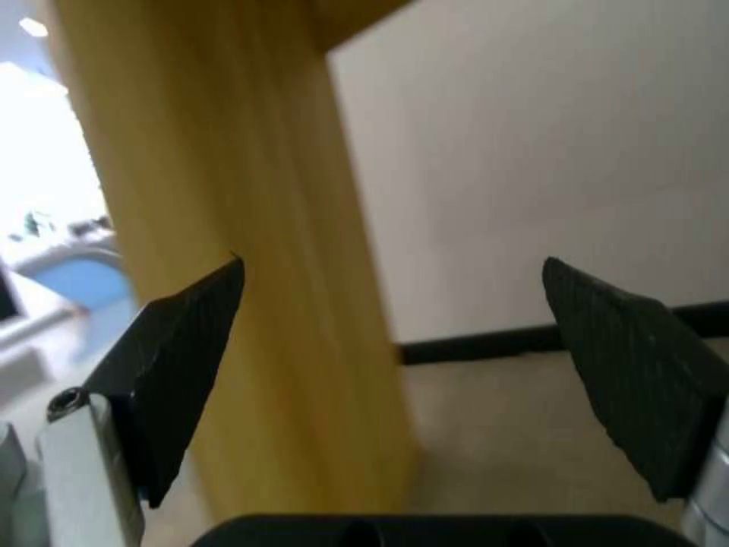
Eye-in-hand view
The spot at <547, 176> is how far from the camera, in meters? A rough figure will do.

0.75

I need to know: is the spot at <382, 44> over 0.3 meters from the camera? Return a boolean.

True

In terms of distance from the camera, by what margin does the spot at <598, 262> exceed the spot at <304, 444>, in meters? A rough figure will do.

0.25

Depth-wise, how much farther is the spot at <504, 252> than the spot at <97, 60>, in meters? A rough figure will do.

0.52

I want to know how far the spot at <277, 191> is from the camera. Report lengths in meters. A rough figure will do.

0.50

Can you measure the spot at <97, 60> to the spot at <304, 444>, in meters? A rough figure will do.

0.39

